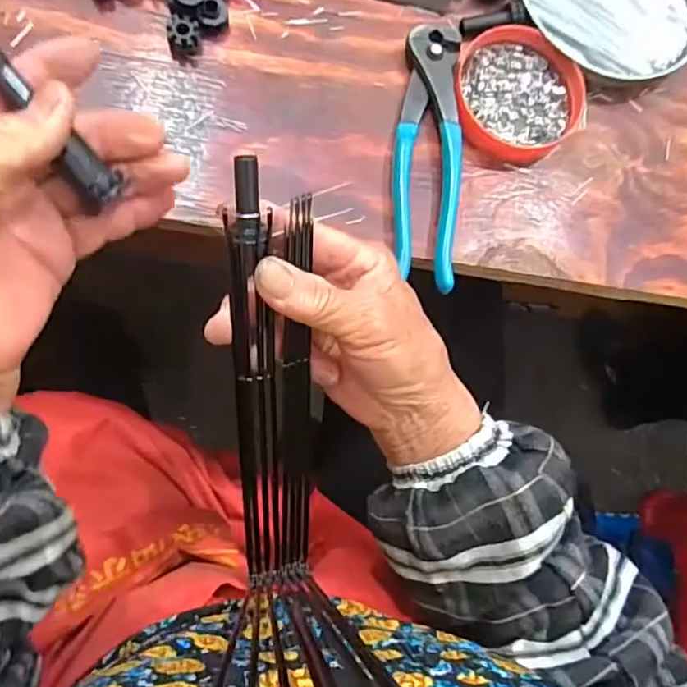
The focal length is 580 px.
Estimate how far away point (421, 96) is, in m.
0.34
